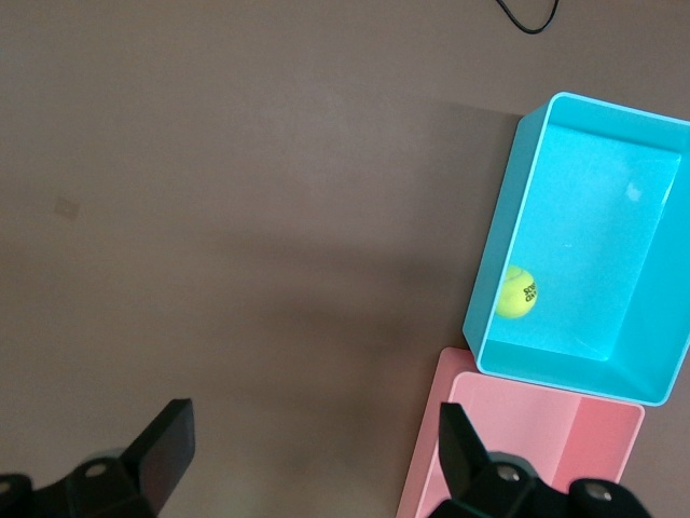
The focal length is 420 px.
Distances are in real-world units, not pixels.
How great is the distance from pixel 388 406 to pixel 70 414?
0.460 metres

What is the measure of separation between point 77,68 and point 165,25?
0.123 metres

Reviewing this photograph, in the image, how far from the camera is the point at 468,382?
593 mm

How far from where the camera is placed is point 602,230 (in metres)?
0.557

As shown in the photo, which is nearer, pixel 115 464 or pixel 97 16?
pixel 115 464

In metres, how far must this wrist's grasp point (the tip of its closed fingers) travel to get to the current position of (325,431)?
0.481

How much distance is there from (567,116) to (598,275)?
0.225 metres

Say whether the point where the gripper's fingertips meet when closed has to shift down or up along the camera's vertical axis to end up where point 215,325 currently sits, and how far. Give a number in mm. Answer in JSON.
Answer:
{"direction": "down", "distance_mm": 29}

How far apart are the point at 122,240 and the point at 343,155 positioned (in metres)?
0.313

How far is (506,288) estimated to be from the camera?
52.5 centimetres

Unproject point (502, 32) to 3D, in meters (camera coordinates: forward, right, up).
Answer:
(0.513, 0.192, 0.282)

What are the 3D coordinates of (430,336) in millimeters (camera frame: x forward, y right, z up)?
(581, 116, -105)

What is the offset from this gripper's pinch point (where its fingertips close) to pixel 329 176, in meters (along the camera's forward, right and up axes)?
(0.376, -0.013, 0.169)

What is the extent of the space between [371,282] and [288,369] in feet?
0.560

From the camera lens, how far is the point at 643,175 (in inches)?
21.38

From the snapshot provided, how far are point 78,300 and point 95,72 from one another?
0.977 ft

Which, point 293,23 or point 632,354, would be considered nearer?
point 293,23

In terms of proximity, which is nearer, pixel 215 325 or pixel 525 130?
pixel 525 130

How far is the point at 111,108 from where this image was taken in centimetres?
52.1

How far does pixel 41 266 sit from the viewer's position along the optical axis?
0.557 m

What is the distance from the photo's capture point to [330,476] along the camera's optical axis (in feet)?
2.035

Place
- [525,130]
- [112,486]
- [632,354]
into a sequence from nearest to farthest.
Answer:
[112,486] < [525,130] < [632,354]

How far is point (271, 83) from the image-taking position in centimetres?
51.8

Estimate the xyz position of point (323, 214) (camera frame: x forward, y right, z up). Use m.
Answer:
(0.549, -0.031, 0.061)

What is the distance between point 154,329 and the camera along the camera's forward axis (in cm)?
57.4

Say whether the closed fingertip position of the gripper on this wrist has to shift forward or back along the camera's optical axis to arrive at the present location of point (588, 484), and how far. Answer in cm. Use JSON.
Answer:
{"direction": "back", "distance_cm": 6.5}

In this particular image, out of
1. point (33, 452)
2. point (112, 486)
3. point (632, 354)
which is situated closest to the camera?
point (112, 486)
